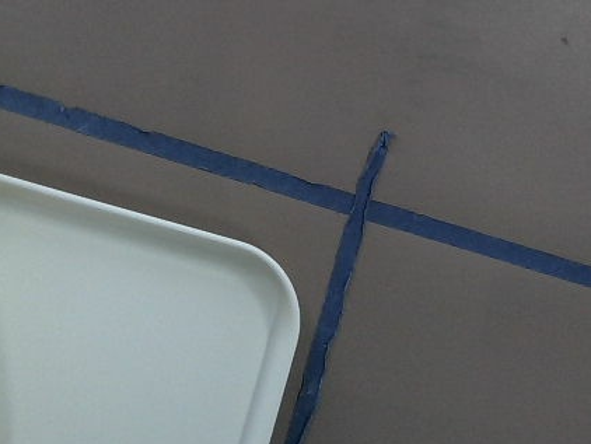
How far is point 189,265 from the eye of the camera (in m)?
0.28

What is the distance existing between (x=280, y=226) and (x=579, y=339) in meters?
0.15

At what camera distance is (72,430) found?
0.27m

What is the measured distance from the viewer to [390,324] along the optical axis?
294 millimetres

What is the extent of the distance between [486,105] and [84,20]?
186mm

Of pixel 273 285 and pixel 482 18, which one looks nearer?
pixel 273 285

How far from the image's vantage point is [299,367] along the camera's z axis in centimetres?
28.8

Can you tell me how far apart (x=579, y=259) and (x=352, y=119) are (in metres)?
0.13

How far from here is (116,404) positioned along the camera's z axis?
275 millimetres

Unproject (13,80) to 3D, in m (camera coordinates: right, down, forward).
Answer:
(-0.118, -0.059, 0.277)

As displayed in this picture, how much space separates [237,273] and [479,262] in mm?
112

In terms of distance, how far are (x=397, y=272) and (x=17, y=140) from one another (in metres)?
0.17

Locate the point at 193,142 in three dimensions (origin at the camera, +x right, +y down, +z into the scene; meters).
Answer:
(-0.044, -0.035, 0.286)

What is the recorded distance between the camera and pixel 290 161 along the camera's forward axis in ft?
0.95

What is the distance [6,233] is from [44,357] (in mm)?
53

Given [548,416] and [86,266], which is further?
[548,416]

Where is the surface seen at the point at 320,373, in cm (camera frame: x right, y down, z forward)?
(1.1, 6.6, 28.9)

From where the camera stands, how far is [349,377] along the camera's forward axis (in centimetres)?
29.1

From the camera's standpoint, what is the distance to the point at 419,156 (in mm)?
299

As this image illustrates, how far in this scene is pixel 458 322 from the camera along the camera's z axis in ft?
0.98
